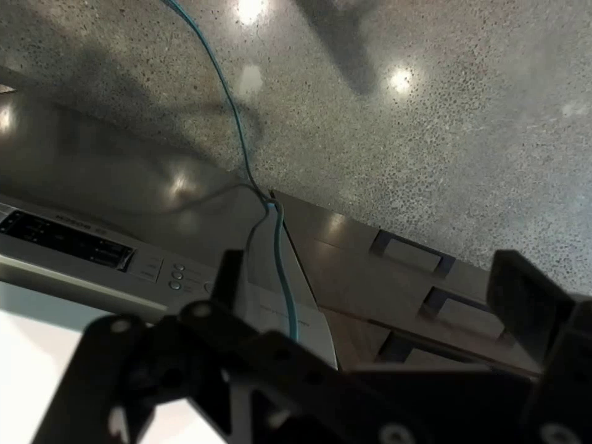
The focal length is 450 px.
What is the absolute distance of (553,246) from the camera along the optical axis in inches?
57.13

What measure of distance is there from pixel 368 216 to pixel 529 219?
508mm

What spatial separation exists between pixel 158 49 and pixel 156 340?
1.092m

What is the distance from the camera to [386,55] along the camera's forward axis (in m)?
1.160

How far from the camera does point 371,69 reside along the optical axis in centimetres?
116.6

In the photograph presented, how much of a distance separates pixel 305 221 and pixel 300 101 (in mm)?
355

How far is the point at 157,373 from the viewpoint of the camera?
4.35 inches

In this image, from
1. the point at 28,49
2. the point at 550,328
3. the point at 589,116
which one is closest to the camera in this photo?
the point at 550,328

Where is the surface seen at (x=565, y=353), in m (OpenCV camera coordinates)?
(0.054, 0.027, 0.094)

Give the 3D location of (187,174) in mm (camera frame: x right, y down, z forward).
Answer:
(-228, -100, 940)

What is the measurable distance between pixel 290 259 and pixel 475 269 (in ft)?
2.428

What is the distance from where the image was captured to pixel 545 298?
0.130 metres

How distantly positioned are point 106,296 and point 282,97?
85.2 centimetres

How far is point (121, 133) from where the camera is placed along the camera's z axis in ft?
3.418

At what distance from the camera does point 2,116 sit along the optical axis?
746 millimetres

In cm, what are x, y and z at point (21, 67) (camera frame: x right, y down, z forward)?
(-64.0, -36.0, 103.4)

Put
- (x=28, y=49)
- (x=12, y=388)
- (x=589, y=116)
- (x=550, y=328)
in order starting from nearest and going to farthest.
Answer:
1. (x=550, y=328)
2. (x=12, y=388)
3. (x=28, y=49)
4. (x=589, y=116)

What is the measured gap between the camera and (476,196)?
52.96 inches

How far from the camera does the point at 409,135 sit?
124.5 cm

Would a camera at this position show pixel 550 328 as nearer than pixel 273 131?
Yes

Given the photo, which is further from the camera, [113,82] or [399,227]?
[399,227]

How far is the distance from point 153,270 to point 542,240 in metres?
1.340

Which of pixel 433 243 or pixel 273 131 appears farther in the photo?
pixel 433 243
